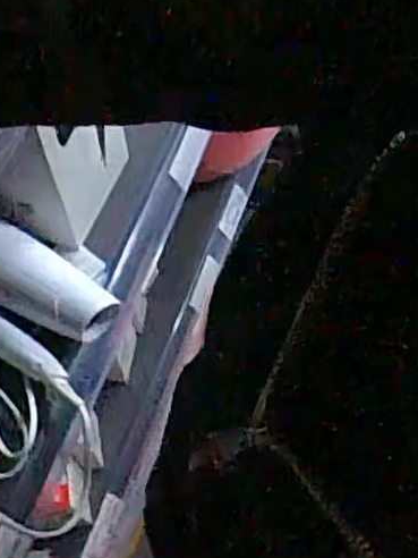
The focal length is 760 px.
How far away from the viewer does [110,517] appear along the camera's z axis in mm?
993

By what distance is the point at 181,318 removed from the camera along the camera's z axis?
116.3cm

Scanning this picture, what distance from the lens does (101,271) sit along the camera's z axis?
761 mm

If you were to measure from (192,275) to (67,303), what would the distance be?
0.494 metres

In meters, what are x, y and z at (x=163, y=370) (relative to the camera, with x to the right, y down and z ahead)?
(-0.071, 0.143, 1.153)

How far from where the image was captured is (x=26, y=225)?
2.427 feet

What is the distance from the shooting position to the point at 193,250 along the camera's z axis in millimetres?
1167

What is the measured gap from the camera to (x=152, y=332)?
115.2 cm

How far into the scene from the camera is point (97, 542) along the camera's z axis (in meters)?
0.979

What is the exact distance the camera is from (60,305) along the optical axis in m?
0.689

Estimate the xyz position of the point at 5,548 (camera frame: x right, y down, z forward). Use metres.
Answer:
(-0.180, 0.237, 0.650)

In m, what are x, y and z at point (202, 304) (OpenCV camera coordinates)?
(-0.012, 0.043, 1.174)

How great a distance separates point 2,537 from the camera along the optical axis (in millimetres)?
650
